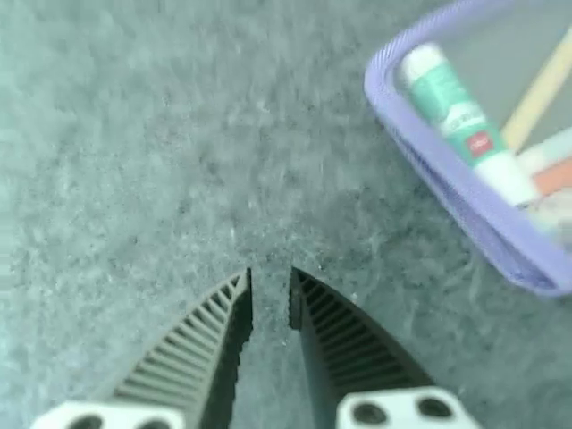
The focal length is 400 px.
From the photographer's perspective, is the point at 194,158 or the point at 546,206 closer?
the point at 546,206

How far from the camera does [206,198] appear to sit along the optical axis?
0.585 ft

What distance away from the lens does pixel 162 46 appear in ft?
0.686

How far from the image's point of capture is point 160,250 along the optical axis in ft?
0.562

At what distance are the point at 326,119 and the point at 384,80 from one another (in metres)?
0.031

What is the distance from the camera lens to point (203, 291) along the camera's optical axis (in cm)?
16.4

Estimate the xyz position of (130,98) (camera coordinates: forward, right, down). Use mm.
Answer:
(199, -75, -57)

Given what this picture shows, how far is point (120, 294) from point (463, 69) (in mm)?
188

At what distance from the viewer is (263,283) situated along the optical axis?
0.540 feet

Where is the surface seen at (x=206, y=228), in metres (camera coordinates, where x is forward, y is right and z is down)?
(0.174, -0.033, 0.006)

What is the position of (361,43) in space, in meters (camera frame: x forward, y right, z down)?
(0.205, 0.039, -0.086)

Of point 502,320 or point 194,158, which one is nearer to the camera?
point 502,320

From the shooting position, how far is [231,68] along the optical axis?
20.3cm

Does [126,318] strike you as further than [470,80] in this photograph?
No

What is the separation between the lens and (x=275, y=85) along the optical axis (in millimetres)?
198

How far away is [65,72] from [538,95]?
0.230m

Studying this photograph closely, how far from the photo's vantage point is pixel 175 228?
0.174 metres

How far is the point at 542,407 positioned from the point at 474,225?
0.070m

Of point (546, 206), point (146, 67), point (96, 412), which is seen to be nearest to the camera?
point (96, 412)

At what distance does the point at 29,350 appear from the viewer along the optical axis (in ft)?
0.521

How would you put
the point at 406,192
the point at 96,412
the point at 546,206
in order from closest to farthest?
the point at 96,412 < the point at 546,206 < the point at 406,192

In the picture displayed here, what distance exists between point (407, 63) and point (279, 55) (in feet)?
0.209

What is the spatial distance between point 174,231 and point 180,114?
59 millimetres
